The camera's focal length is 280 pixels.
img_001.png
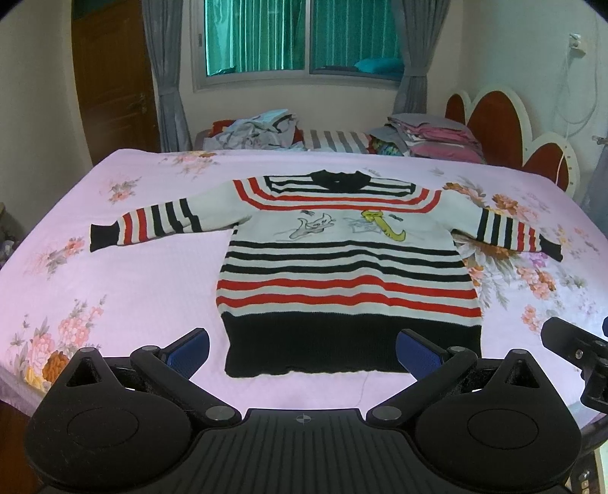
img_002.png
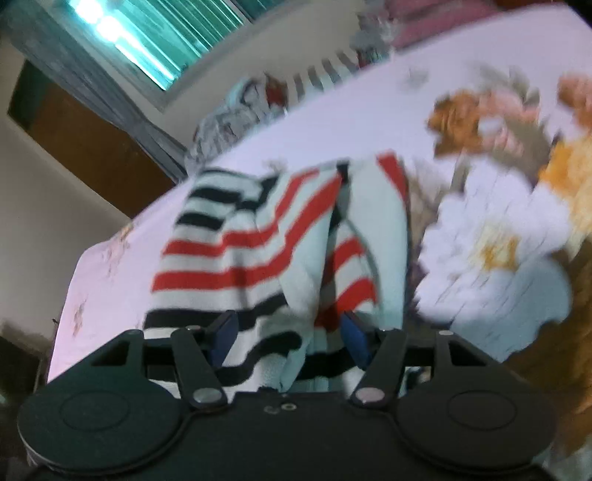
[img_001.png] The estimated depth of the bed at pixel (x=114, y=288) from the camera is 40 cm.
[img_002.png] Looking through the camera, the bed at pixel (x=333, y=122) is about 33 cm away.
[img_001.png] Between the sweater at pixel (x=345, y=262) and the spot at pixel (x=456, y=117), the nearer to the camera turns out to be the sweater at pixel (x=345, y=262).
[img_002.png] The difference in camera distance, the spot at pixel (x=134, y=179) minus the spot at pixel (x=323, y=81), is 85 cm.
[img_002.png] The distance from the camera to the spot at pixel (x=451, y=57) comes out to 25 cm.
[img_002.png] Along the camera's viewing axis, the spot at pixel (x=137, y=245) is 56 cm out.
